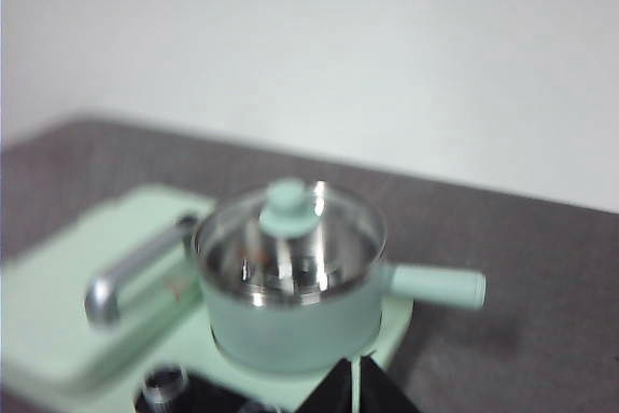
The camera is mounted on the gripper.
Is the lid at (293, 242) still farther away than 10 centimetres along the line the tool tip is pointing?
Yes.
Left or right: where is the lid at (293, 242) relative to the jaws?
Left.
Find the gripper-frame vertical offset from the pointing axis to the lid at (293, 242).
Down by 5.6 centimetres.
